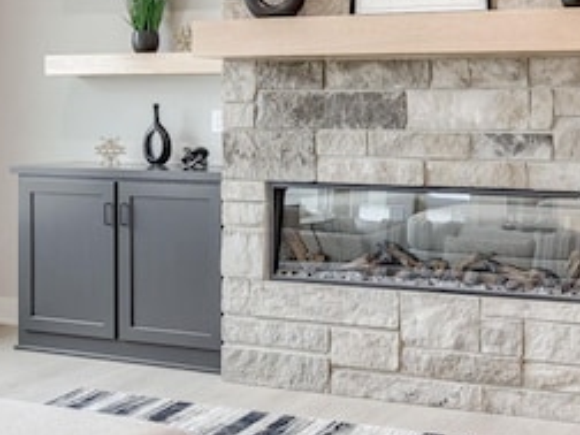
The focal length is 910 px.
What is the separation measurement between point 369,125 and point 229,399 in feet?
4.20

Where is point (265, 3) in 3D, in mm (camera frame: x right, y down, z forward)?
(-102, -919, 3893)

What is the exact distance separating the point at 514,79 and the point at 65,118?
2715mm

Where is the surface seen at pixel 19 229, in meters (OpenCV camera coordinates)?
(-1.32, 0.04, 4.81)

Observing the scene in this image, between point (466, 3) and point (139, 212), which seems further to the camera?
point (139, 212)

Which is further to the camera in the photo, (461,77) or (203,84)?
(203,84)

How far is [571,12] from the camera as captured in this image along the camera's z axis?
3137 mm

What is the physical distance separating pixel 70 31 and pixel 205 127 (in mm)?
1040

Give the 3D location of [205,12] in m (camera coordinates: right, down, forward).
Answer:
(-0.43, -1.06, 4.75)

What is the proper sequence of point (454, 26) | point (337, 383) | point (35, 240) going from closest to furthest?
1. point (454, 26)
2. point (337, 383)
3. point (35, 240)

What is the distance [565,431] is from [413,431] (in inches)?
22.5

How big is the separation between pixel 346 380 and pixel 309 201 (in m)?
0.79

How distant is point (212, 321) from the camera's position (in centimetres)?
429

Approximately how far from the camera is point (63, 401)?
398 centimetres

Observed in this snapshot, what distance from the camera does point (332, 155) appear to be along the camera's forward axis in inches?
155

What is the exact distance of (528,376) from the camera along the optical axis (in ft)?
11.7

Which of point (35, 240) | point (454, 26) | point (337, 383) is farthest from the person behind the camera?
point (35, 240)

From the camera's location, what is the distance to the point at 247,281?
4154 mm

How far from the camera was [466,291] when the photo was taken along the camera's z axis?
3.70 metres

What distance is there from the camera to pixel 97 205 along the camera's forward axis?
4519 mm

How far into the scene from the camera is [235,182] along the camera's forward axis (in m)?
4.17

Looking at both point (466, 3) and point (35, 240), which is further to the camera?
point (35, 240)

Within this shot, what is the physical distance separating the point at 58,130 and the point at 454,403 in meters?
2.78
